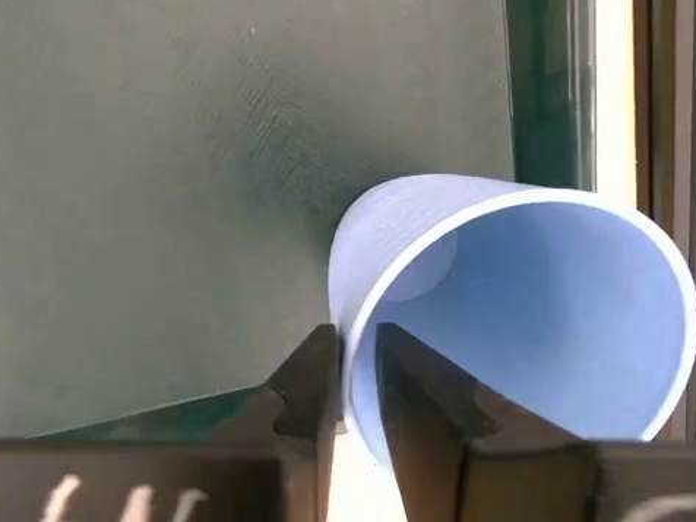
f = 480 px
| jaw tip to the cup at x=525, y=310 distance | 6.6 cm |
